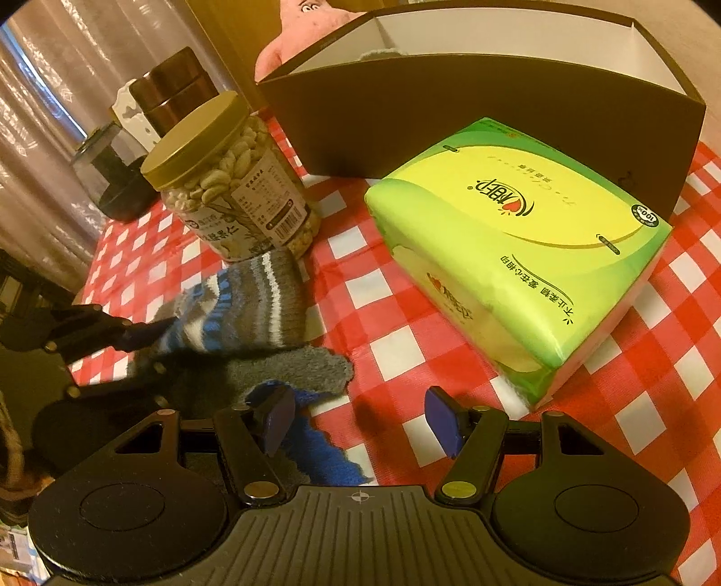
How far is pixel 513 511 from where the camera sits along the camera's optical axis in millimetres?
49

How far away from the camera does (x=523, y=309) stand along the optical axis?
0.108 meters

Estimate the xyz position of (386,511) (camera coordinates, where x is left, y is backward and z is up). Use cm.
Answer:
(-0.5, -5.2, -3.5)

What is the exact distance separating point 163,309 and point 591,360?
32.8cm

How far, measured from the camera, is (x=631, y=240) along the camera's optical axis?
0.100m

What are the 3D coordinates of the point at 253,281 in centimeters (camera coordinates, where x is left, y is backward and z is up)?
(8.2, -25.1, 2.3)

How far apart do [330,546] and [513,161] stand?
0.168 m

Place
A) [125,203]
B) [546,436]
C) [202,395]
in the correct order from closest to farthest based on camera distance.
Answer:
[546,436] < [202,395] < [125,203]

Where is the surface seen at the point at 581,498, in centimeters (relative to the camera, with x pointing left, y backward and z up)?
(-4.3, -4.8, -3.6)

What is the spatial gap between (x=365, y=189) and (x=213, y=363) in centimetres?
20.0

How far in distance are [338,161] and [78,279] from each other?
2.097m

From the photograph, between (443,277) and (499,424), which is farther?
(443,277)

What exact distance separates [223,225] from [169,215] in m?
0.272

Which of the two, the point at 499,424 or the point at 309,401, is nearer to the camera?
the point at 499,424

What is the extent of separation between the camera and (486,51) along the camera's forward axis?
1.012ft

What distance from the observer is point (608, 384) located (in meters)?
0.150

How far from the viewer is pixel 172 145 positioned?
0.188 m

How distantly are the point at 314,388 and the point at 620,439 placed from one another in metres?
0.189

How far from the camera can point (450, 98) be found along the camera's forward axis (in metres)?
0.184

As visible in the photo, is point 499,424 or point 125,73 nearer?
point 499,424

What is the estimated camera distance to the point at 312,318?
0.245 meters

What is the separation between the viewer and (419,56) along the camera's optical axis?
0.538 feet

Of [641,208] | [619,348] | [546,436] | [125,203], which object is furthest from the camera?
[125,203]
